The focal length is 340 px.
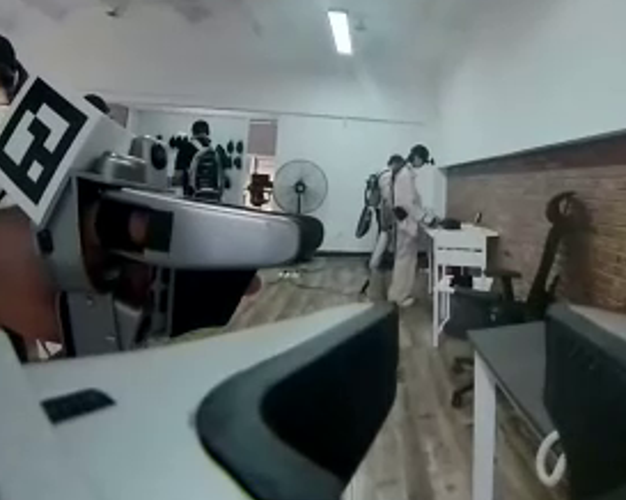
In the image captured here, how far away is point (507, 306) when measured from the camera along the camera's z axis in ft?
5.223

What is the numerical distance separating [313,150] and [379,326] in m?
5.342

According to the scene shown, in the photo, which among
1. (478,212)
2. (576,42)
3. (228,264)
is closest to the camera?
(228,264)

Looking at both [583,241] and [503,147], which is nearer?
[583,241]

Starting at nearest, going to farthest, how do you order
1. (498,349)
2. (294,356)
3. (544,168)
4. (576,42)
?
(294,356) → (498,349) → (576,42) → (544,168)

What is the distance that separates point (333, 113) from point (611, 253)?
4493mm

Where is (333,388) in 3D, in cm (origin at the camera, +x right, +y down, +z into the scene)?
(0.3, 3.4, 8.9)

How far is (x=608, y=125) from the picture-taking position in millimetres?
971

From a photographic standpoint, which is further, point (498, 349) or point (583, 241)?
point (583, 241)

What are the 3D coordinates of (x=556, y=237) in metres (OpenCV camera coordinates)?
(1.114, 0.002, 1.382)

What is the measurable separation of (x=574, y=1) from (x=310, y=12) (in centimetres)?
375.4

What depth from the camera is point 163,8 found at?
4703mm

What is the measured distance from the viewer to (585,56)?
104.2 cm

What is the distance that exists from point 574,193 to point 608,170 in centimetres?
23.9

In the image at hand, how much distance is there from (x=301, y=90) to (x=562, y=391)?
5.521m

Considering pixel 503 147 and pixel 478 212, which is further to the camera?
pixel 478 212

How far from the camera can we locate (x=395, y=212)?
3.047 metres

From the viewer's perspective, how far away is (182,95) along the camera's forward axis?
17.598ft

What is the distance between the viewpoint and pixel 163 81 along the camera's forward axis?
5.367 m

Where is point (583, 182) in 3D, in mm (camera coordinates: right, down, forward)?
(1361, -279, 1392)

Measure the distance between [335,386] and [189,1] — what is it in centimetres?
565.7

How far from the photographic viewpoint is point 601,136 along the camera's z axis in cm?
107.2

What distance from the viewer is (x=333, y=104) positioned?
500.7cm
